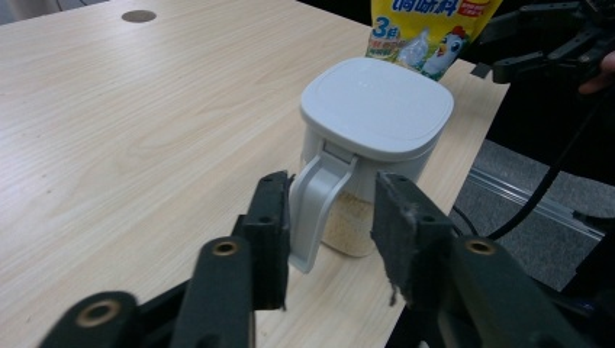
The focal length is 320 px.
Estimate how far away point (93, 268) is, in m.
0.21
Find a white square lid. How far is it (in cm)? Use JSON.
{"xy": [376, 108], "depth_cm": 16.9}
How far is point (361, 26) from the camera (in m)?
0.54
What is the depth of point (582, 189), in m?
1.21
